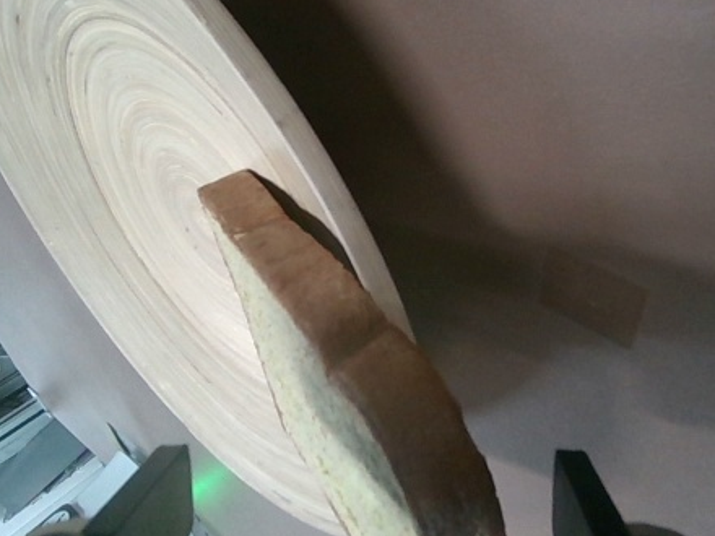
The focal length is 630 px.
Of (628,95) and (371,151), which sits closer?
(628,95)

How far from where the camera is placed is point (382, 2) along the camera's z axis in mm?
163

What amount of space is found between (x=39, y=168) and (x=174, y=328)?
0.115 m

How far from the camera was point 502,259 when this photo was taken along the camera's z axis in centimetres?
18.3

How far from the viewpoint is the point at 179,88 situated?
9.37 inches

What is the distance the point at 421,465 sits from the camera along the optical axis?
13.6 cm

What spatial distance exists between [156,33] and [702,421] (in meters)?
0.212

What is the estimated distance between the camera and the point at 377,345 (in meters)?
0.148

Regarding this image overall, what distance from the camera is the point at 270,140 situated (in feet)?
0.563

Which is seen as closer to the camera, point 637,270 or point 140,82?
point 637,270

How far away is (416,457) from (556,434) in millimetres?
93

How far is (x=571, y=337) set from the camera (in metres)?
0.181

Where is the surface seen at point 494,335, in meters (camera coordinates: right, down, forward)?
(0.045, 0.022, 0.206)

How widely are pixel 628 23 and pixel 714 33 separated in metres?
0.017

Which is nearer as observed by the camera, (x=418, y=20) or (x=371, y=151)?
(x=418, y=20)

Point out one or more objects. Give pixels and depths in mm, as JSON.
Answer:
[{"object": "plate", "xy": [77, 88], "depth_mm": 301}]

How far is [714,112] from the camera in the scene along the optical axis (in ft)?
0.386

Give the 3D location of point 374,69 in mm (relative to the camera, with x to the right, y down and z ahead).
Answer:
(5, -57, 179)
